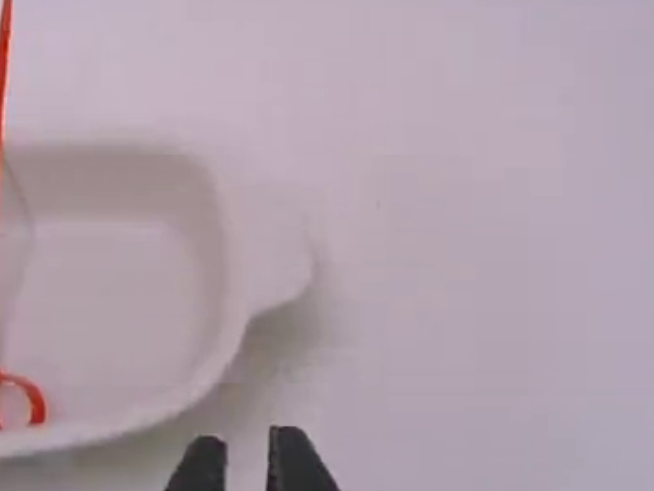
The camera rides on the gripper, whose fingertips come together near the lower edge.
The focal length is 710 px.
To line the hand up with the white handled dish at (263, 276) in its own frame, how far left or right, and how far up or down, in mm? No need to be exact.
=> 5 mm right, then 57 mm down
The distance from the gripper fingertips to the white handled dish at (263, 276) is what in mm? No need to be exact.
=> 156 mm
